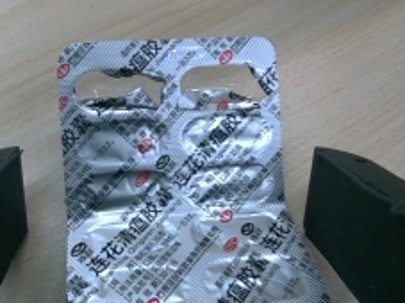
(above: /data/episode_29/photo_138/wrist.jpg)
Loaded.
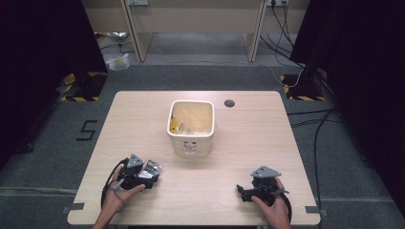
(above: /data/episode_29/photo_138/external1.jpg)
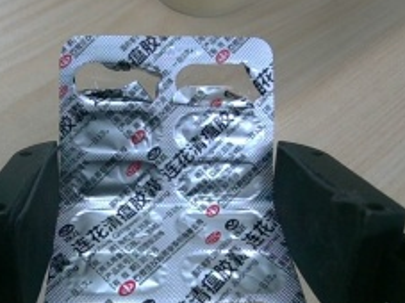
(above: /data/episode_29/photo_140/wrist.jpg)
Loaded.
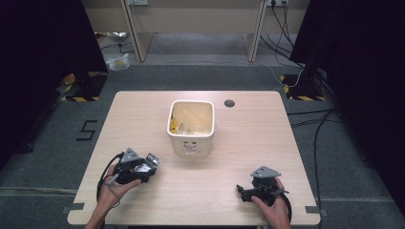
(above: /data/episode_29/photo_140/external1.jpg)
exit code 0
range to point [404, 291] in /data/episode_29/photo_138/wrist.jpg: 72 mm.
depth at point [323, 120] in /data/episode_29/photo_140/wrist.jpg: 178 mm.
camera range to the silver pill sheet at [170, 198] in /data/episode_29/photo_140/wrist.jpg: 85 mm.
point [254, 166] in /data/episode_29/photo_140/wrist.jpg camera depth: 91 mm.
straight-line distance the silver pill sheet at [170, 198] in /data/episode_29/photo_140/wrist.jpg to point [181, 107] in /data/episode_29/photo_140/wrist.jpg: 20 mm.
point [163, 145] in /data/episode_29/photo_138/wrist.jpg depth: 100 mm.
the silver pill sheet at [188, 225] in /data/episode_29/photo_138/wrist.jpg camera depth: 99 mm.
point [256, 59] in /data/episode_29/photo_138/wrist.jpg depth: 105 mm.
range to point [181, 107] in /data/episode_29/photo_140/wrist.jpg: 86 mm.
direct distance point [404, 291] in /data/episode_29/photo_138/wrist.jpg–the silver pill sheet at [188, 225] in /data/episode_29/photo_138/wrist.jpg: 46 mm.
